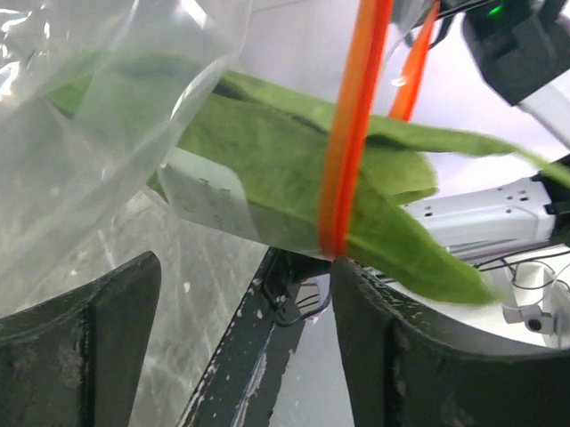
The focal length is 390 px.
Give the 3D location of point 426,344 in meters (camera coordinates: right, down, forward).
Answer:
(0.024, 0.022, 0.067)

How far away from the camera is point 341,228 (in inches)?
5.75

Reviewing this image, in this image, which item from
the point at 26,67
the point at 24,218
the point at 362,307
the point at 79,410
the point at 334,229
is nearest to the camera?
the point at 79,410

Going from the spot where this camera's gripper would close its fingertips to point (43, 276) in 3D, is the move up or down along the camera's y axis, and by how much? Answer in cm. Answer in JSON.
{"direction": "down", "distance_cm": 2.8}

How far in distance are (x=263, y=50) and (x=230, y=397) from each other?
60.0 cm

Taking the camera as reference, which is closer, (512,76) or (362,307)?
(362,307)

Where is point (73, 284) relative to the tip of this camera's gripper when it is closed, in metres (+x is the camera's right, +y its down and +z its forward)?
(-0.150, 0.037, 0.141)

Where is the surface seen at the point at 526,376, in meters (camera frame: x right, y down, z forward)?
(0.028, 0.019, 0.046)

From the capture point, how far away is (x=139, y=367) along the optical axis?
4.80 inches

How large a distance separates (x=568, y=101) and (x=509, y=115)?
1.241 feet

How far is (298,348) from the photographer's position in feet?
1.800

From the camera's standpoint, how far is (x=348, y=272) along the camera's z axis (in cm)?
12.1

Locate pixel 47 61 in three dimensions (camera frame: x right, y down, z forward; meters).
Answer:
(-0.208, -0.133, 0.322)

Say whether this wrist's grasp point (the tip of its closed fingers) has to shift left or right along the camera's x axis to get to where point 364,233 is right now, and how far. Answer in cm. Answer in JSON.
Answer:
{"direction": "right", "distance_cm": 4.6}

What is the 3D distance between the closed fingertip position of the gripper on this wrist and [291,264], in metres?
0.427

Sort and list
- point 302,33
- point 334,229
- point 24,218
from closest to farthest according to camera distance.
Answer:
point 334,229 < point 24,218 < point 302,33

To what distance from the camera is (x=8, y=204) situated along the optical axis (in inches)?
10.40

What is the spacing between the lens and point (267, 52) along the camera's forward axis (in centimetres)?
72.4

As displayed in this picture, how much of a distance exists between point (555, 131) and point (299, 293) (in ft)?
1.212

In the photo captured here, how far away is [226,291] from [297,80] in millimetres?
459

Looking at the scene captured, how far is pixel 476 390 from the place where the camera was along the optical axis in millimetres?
53

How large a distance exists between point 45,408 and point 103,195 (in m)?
0.297

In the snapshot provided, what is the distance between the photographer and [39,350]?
0.217 ft

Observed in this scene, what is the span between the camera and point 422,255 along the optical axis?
0.460ft

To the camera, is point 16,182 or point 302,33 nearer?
point 16,182

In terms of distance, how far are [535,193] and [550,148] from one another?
289mm
